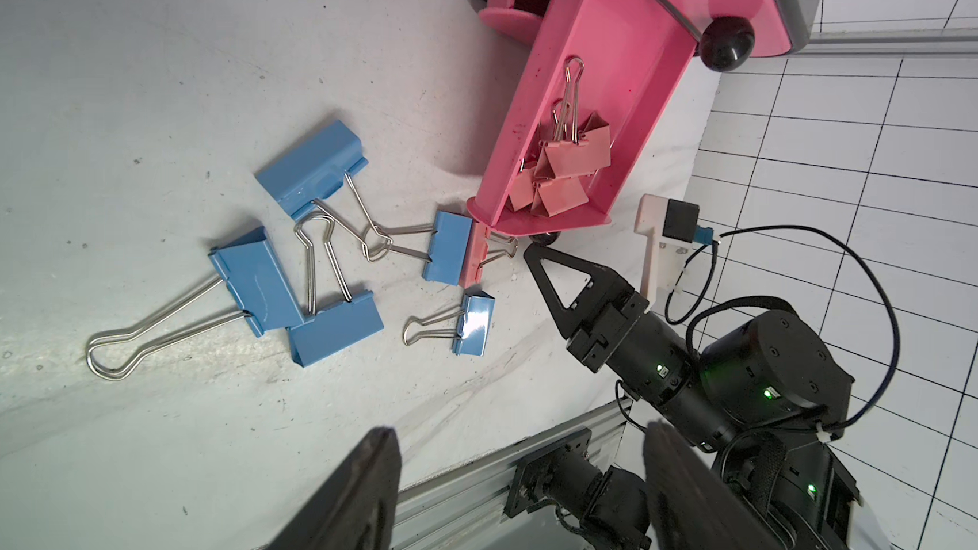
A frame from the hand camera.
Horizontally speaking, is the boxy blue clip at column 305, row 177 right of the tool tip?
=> no
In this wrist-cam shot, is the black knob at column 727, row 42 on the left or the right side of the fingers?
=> Right, judging by the image.
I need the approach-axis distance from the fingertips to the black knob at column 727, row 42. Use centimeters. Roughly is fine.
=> About 19 centimeters.
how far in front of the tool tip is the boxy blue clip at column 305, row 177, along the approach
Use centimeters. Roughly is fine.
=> 13 centimeters along the approach axis.
